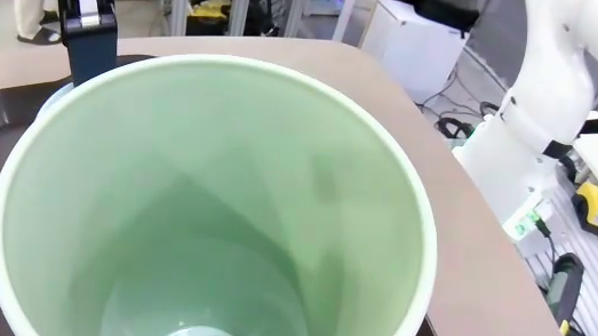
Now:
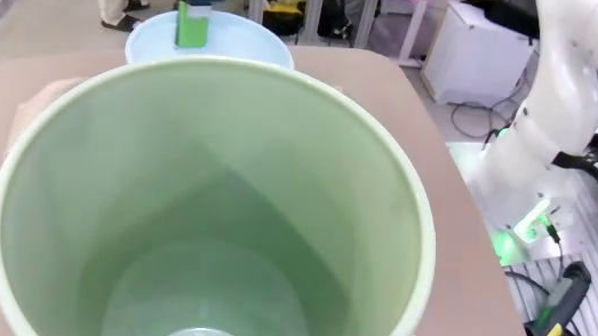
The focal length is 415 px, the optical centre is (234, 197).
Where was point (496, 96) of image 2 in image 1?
[429, 92]
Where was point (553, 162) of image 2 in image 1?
[545, 152]
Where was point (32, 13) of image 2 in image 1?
out of view
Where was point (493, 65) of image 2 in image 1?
[424, 60]
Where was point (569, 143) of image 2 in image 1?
[561, 131]
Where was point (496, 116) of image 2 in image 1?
[428, 111]
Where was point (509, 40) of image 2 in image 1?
[441, 34]
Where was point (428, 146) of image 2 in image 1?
[426, 144]
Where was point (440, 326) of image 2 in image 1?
out of view
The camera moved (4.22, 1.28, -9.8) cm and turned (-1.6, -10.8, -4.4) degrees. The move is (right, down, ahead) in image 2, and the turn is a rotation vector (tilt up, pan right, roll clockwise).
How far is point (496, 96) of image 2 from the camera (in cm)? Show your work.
Match in image 1: (429, 92)
Lens distortion: too large to triangulate
Depth by eye ≈ 184.4 cm
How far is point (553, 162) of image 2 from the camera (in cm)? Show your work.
Match in image 1: (545, 152)
Lens distortion: too large to triangulate
Depth by eye ≈ 42.7 cm
